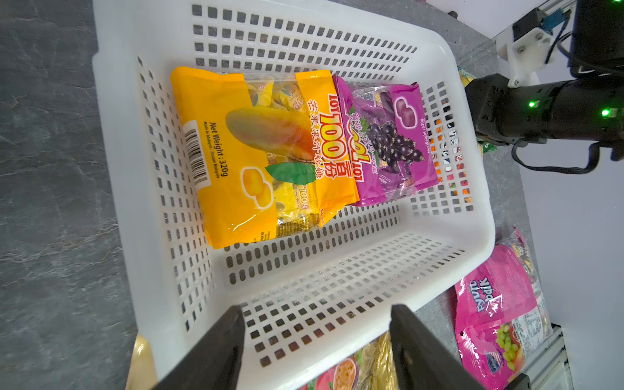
Q1. How far is the spot at column 463, row 232 from where the picture was taken?
A1. 28.9 cm

Q2. If I'm looking through this camera, how far away is the spot at column 54, row 266?
A2. 17.1 cm

Q3. Estimate depth: the spot at column 430, row 189.
A3. 31.7 cm

Q4. Is the camera more than 9 cm away from the spot at column 320, row 22? (Y/N)
A4. Y

Q5. Looking at this photo, what's the depth of the spot at column 493, row 370?
A5. 37.0 cm

